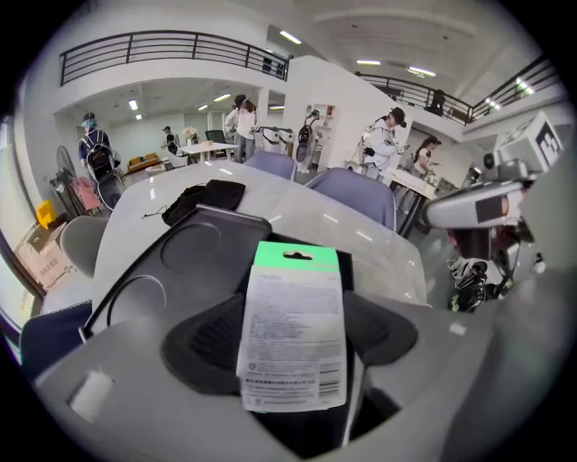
<question>Camera-wise, the surface at (185,123) or the small package seen at (293,329), which is closer?</question>
<answer>small package seen at (293,329)</answer>
<question>How far is the surface at (352,202) from me, looking through this camera? Measure in centimetres.</question>
<answer>47.6</answer>
<question>please estimate depth for the surface at (298,115)
Measure in centimetres.</question>
<answer>332.2</answer>
<question>Camera-to-surface at (239,271) range? Measure in centimetres.</question>
<answer>13.3</answer>
<question>What's the 3D distance the surface at (331,272) to the small package seen at (293,329)? Measure in centimetres.</question>
<answer>4.8</answer>
<question>Let me know the depth of the surface at (285,172). Measure in centimetres.</question>
<answer>58.7</answer>
<question>Find the distance between the surface at (331,272) and the camera. Measure in centimetres.</question>
<answer>9.8</answer>
<question>Judging from the image, how far is the surface at (285,172) from the surface at (298,115)? Measure in centimetres.</question>
<answer>415.8</answer>
